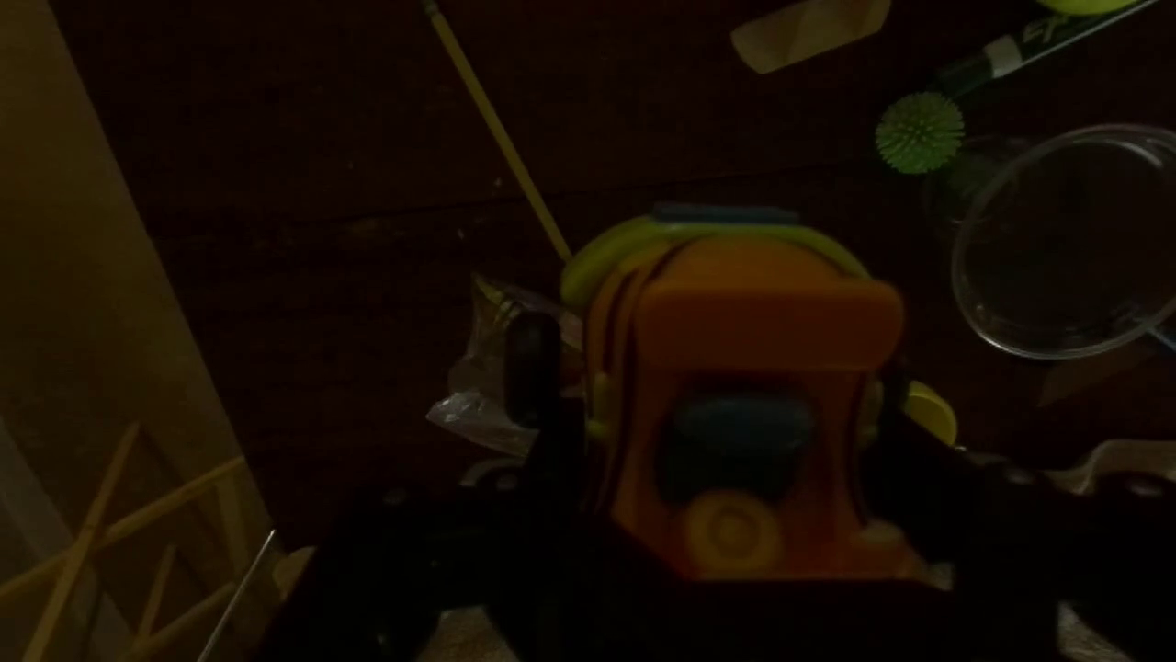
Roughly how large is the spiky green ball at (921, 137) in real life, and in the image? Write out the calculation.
Actual size ~ 4.0 cm
Endpoints: (902, 97), (938, 170)
Size in pixels = sqrt((938 - 902)**2 + (170 - 97)**2) = 81 px
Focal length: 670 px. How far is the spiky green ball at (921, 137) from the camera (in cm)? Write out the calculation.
Distance from the camera = focal length * actual size / size in pixels = 670 * 4.0 / 81 = 33.1 cm
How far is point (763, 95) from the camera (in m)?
0.35
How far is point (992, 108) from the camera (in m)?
0.34
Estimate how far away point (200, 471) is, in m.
1.49
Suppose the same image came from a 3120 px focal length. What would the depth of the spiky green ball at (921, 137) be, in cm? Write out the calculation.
Distance from the camera = focal length * actual size / size in pixels = 3120 * 4.0 / 81 = 154.1 cm
